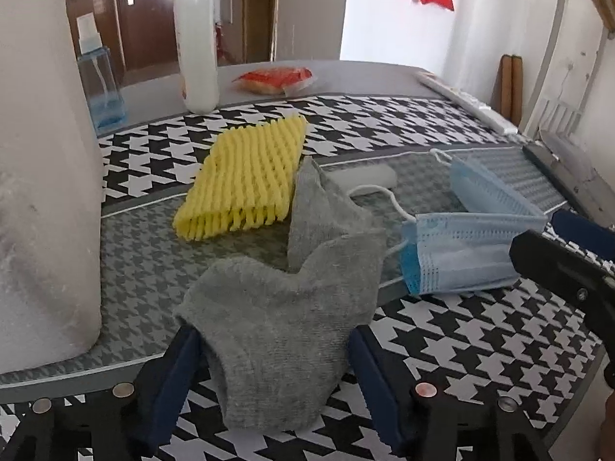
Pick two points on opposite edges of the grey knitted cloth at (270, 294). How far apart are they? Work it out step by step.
True size ≈ 6.5 cm
Opposite edges: (229, 258), (346, 361)
Size in pixels = √((346 - 229)² + (361 - 258)²) = 156 px
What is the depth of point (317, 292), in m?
0.119
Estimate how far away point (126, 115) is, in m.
0.269
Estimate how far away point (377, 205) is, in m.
0.183
